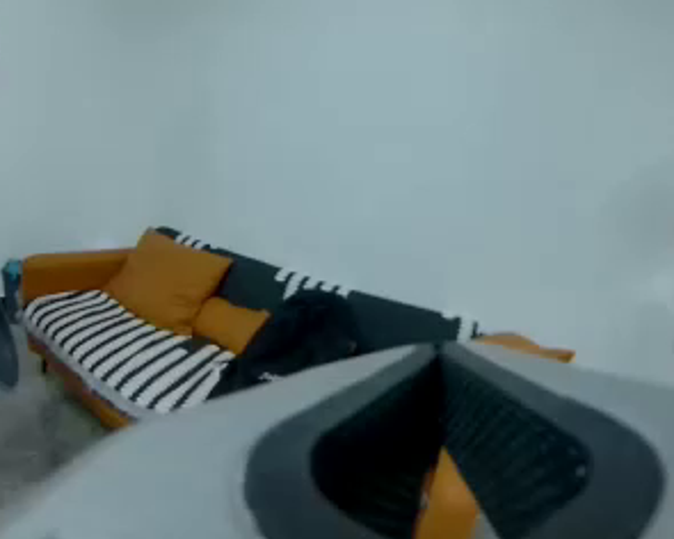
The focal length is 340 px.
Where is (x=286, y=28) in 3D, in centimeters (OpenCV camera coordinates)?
(-27.6, -105.1, 131.8)

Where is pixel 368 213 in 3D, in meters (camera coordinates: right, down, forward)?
(0.116, -0.206, 1.278)

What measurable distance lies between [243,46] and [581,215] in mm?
1627

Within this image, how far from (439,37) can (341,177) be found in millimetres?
673

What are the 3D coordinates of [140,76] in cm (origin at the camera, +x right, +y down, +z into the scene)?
(-116.5, -100.1, 169.2)

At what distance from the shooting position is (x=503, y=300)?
111.9 centimetres

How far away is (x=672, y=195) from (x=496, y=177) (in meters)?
0.652

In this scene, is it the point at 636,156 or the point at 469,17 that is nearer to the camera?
the point at 636,156

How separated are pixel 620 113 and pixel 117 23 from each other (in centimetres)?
257.6

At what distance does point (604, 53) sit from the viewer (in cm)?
82.0

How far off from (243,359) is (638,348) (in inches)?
49.11

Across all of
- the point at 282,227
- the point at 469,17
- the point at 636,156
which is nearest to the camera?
the point at 636,156

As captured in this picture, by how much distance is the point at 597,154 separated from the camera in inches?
35.66

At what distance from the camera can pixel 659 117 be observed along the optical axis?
78.4 centimetres

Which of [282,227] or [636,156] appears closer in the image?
[636,156]

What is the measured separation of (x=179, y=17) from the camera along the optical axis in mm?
1556

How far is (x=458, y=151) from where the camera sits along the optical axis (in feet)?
3.636

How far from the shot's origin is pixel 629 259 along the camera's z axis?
918 mm

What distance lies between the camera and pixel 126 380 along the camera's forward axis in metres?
1.107

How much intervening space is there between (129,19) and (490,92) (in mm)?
2129

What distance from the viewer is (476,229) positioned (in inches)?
44.24

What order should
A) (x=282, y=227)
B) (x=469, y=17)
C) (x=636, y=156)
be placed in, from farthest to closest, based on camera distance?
(x=282, y=227)
(x=469, y=17)
(x=636, y=156)

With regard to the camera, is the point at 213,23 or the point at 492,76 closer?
the point at 492,76
